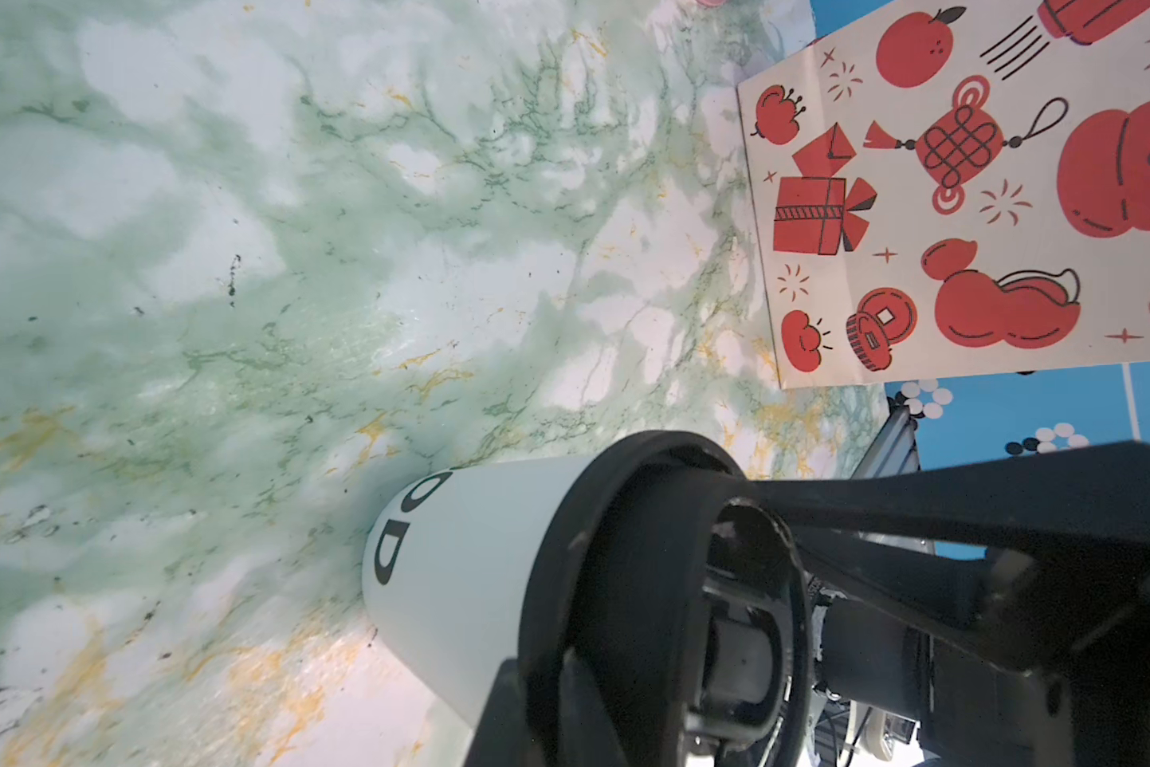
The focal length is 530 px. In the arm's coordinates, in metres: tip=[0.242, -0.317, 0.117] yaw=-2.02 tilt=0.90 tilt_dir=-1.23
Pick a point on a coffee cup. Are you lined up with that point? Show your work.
Coffee cup: at (453, 589)
Spot straight below the gripper: (313, 579)
Error right in the picture ≈ 0.011 m
Error up in the picture ≈ 0.007 m
Picture right, in the arm's axes = (cos(yaw), sin(yaw)) = (cos(-2.02), sin(-2.02)) = (-0.434, -0.901)
Picture up, in the arm's axes = (-sin(yaw), cos(yaw)) = (0.901, -0.434)
Move = error right * picture right + error up * picture up = 0.011 * (-0.434, -0.901) + 0.007 * (0.901, -0.434) = (0.002, -0.013) m
New position = tip + move = (0.242, -0.317) + (0.002, -0.013) = (0.244, -0.330) m
Distance to move = sqrt(0.002^2 + (-0.013)^2) = 0.013 m
Lined up (within 0.02 m)? 0.013 < 0.02, so yes
